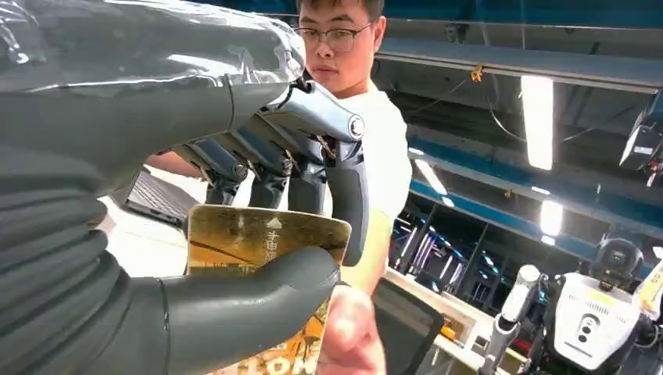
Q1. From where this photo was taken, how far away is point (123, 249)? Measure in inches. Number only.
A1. 17

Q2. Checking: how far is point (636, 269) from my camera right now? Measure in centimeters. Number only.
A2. 154

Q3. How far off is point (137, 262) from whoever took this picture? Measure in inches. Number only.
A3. 17

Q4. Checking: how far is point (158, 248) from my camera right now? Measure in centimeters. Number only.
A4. 45

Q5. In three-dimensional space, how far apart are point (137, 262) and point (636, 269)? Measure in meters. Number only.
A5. 2.01

